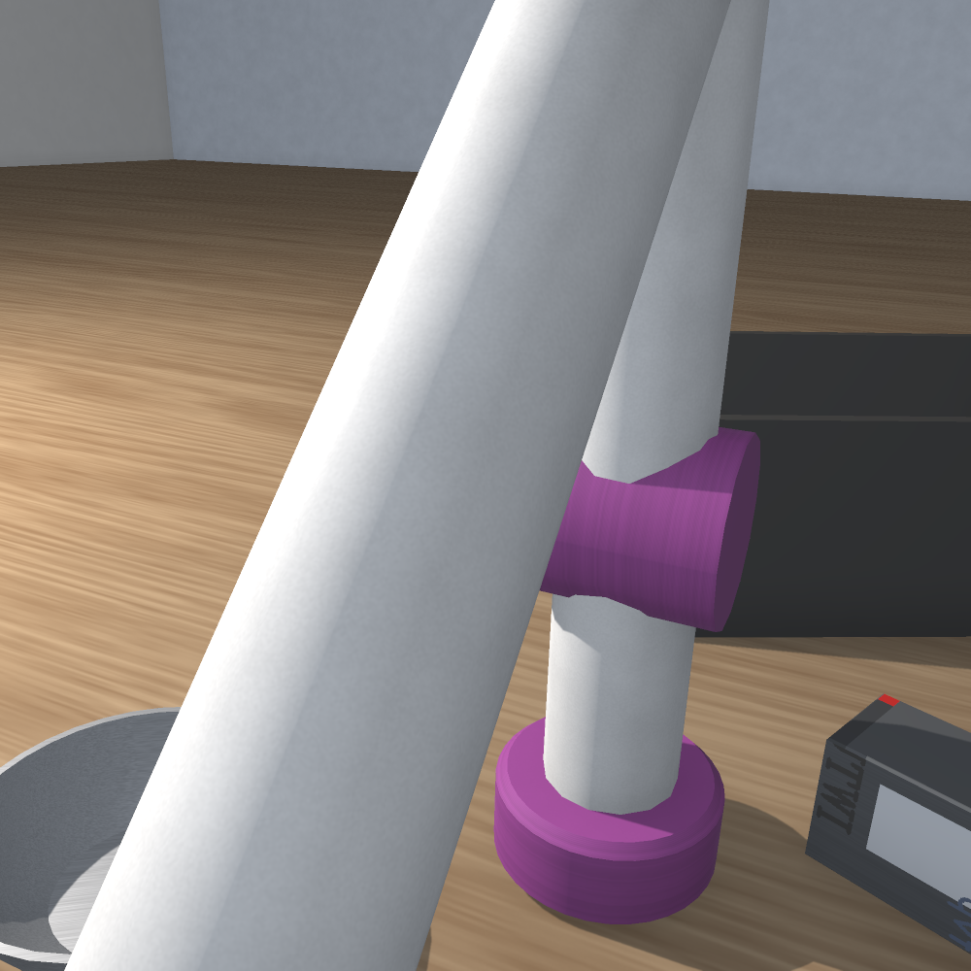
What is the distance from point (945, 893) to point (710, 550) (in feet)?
0.506

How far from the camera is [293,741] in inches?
4.98

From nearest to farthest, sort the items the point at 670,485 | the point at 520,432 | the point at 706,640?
the point at 520,432
the point at 670,485
the point at 706,640

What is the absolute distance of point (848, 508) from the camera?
0.469 m

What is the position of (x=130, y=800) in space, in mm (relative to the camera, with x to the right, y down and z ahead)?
(-134, 119, 353)

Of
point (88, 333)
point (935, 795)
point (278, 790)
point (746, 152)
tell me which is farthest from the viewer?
point (88, 333)

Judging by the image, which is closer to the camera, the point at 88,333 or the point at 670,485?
the point at 670,485

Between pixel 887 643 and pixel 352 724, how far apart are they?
43.2 cm

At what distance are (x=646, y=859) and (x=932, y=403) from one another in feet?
1.551

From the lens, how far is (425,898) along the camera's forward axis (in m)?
0.134

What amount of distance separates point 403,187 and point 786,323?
2358mm

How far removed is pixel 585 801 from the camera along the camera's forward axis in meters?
0.317

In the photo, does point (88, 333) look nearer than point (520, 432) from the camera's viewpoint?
No

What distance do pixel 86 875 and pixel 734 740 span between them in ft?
0.865

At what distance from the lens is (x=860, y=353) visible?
2.096 ft

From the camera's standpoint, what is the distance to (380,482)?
140mm

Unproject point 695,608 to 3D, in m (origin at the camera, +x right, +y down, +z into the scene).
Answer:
(0.061, 0.036, 0.271)

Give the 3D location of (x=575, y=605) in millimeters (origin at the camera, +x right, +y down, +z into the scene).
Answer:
(28, 38, 296)

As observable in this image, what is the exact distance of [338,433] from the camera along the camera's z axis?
0.483 ft

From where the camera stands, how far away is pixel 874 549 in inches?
18.81

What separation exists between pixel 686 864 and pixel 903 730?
0.308 feet

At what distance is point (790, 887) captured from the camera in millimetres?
333
